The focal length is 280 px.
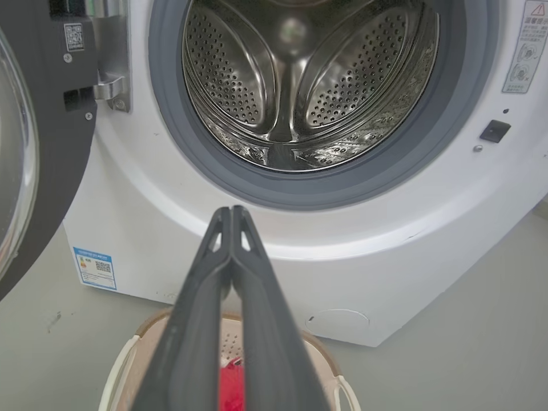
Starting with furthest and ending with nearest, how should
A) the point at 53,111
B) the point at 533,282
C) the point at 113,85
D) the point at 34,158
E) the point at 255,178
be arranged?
1. the point at 533,282
2. the point at 255,178
3. the point at 113,85
4. the point at 53,111
5. the point at 34,158

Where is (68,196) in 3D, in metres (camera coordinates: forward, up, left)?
(0.274, 0.009, 0.218)

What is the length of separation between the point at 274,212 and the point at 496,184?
26.2cm

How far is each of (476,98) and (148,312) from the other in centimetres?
60.5

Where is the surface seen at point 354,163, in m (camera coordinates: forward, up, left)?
(0.418, 0.060, -0.113)

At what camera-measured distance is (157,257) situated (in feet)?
1.48

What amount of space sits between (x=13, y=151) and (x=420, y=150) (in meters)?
0.38

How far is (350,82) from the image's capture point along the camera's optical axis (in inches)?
25.89

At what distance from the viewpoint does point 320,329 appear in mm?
570

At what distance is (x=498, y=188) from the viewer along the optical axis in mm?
347

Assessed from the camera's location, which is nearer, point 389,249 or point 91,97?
point 91,97

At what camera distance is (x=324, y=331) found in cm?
57.5

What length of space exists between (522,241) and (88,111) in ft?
4.60

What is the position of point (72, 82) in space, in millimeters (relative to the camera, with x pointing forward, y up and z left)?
(226, 110, 179)

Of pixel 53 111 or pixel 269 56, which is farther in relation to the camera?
pixel 269 56

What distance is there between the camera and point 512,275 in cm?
94.8

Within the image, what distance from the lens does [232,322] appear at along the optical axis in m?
0.44

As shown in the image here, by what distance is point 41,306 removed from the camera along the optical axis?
1.609 ft

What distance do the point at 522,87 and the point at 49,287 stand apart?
788 mm

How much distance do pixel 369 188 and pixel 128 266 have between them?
40.8cm

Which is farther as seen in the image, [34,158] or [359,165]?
[359,165]

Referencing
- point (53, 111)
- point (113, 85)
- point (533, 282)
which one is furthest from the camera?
point (533, 282)

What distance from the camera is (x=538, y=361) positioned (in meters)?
0.71
